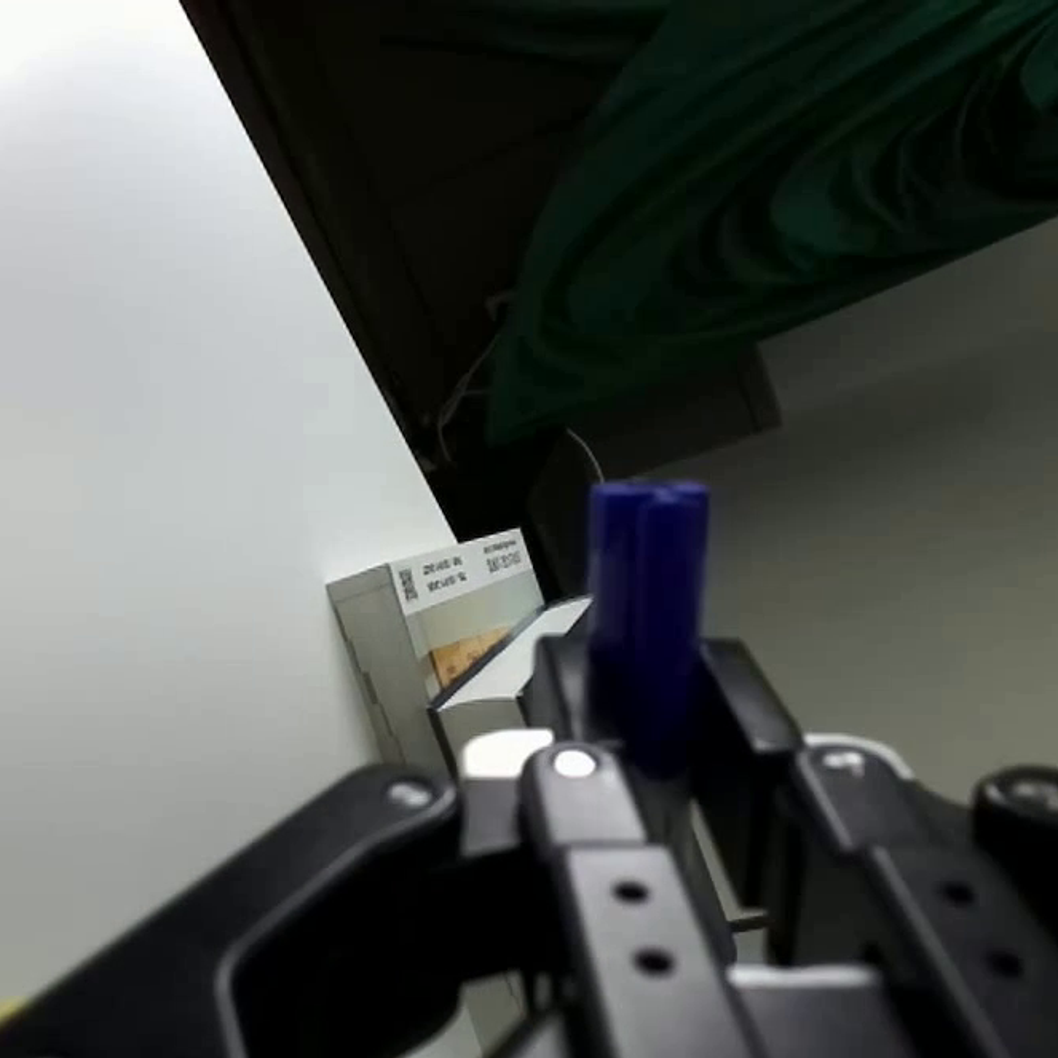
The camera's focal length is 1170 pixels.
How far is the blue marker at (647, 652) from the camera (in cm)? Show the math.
Physical span ≈ 3.8 cm
Edge pixels: (646, 773), (649, 482)
Apparent span = √((649 - 646)² + (773 - 482)²) = 291 px
Depth = focal length · physical span / apparent span = 1170 · 3.8 / 291 = 15.3 cm
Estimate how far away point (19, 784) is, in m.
0.335
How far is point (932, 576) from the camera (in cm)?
242.8
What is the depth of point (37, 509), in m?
0.379
